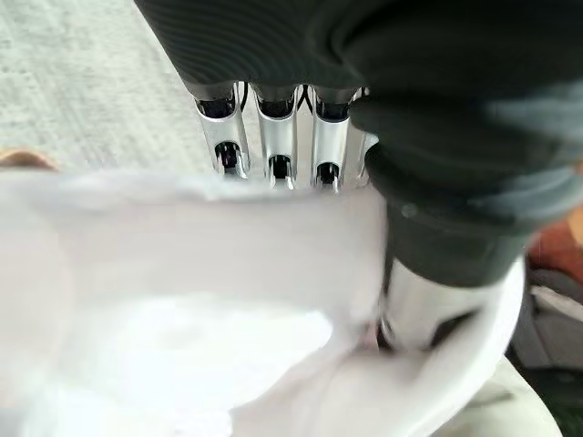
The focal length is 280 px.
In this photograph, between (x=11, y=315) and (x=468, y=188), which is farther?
(x=11, y=315)

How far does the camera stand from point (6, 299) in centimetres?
11.8

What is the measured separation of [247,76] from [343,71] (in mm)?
27

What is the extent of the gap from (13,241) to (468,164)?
16.8cm

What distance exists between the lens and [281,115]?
5.14 inches

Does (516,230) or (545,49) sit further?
(516,230)

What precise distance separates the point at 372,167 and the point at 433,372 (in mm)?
66

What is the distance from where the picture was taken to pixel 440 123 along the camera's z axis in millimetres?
53

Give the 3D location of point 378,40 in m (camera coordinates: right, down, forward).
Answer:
(0.014, -0.034, 0.050)

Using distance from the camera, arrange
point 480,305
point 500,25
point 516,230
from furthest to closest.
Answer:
point 480,305 → point 516,230 → point 500,25

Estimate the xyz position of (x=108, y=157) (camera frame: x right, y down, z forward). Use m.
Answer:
(-0.349, -0.142, 0.529)

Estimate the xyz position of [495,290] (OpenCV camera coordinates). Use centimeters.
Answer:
(5.6, 1.6, 8.0)

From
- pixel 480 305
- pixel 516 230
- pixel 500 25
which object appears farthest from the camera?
pixel 480 305

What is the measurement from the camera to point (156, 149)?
23.31 inches

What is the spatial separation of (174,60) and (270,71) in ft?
0.095

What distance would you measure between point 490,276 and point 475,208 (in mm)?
26

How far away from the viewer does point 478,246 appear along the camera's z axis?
0.227 feet

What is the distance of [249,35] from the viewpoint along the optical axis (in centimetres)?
6.4

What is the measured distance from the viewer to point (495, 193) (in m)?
0.060

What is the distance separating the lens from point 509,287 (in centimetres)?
8.0

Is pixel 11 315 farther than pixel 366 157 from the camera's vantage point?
Yes

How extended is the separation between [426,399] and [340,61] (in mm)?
96

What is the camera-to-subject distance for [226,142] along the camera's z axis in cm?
13.2
